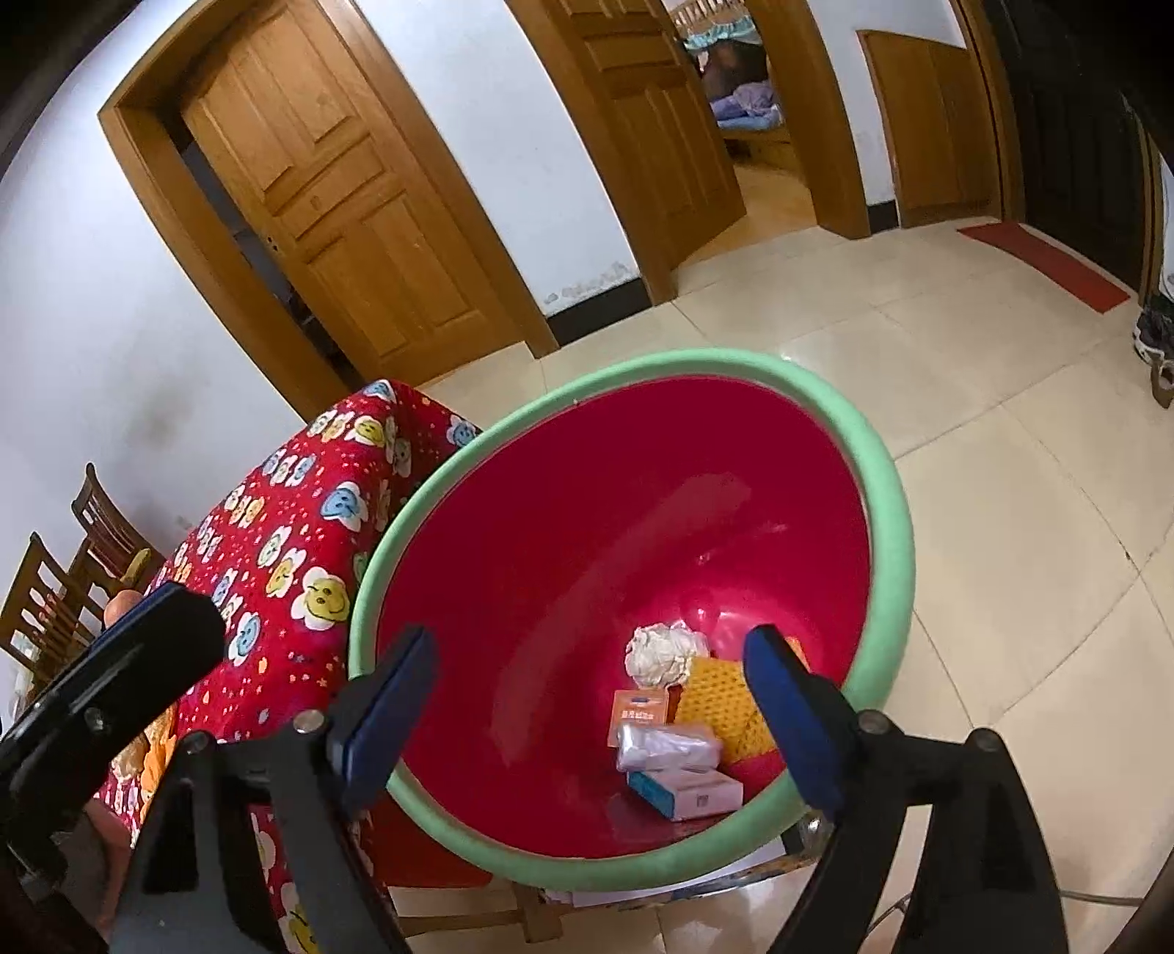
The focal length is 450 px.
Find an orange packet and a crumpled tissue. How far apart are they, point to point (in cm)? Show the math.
Orange packet: at (639, 712), depth ≈ 32.4 cm
Crumpled tissue: at (661, 650), depth ≈ 34.8 cm
Gap in the image plane ≈ 4.8 cm
Depth gap = 34.8 - 32.4 = 2.4 cm
Distance = √(gap in the image plane² + depth gap²) = √(4.8² + 2.4²) = 5.4 cm
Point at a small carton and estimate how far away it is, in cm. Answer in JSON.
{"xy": [687, 793], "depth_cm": 23.5}
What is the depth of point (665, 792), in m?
0.245
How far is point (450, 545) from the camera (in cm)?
26.0
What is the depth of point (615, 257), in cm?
129.6
